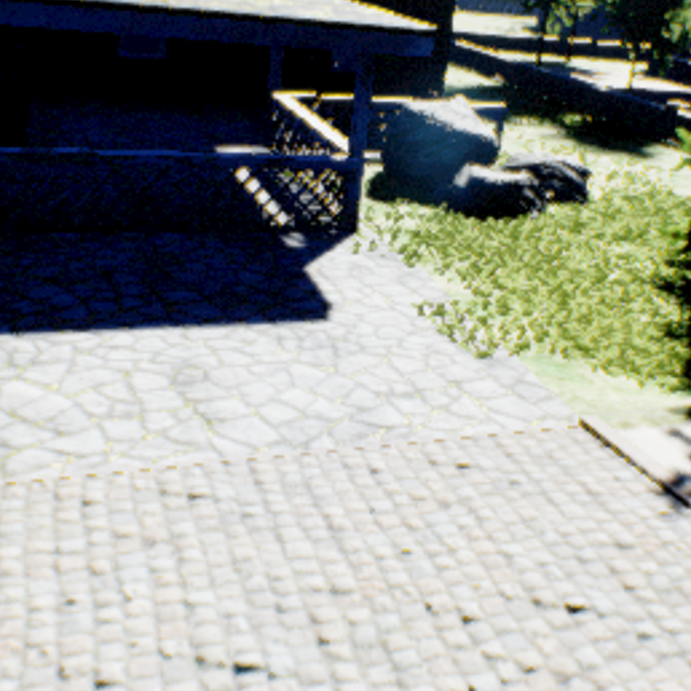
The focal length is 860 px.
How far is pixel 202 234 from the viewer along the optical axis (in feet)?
38.0

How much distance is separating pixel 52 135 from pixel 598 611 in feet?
44.7

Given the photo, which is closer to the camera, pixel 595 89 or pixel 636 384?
pixel 636 384

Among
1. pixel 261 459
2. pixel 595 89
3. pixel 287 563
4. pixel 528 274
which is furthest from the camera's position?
pixel 595 89

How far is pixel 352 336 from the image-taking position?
9086mm

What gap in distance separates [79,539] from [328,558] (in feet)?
5.31

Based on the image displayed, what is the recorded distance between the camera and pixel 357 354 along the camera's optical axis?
28.5ft

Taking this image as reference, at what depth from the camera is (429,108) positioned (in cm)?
1461

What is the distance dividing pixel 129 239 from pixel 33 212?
1221 mm

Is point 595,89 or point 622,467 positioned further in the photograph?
point 595,89

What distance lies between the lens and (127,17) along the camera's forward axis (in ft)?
31.5

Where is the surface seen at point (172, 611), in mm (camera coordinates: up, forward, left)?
(-1532, 5223, 996)

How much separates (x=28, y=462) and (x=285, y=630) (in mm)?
2569

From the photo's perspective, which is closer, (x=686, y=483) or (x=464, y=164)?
(x=686, y=483)

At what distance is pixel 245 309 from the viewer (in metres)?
9.45

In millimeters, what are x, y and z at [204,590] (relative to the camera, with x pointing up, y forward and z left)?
(-1465, 5414, 841)

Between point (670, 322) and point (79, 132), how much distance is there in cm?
1144

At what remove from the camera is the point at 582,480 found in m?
6.92

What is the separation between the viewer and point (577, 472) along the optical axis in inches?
277

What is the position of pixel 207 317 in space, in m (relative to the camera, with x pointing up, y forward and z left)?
(0.33, 9.17, 1.44)

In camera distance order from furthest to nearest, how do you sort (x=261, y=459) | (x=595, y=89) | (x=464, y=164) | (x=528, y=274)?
(x=595, y=89) > (x=464, y=164) > (x=528, y=274) > (x=261, y=459)

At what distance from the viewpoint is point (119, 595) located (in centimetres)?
532

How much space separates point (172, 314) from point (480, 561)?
15.1 ft
